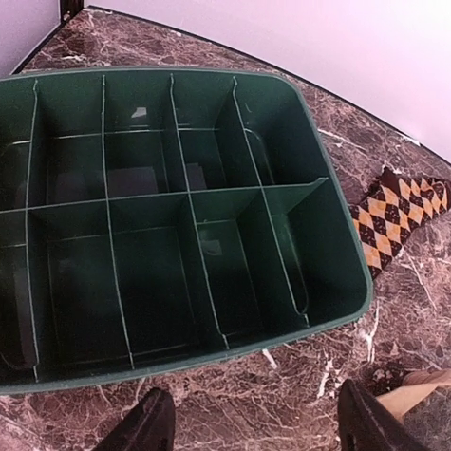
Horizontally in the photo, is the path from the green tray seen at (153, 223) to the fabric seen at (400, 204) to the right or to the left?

Right

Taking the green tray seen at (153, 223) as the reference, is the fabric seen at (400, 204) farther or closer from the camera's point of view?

Farther

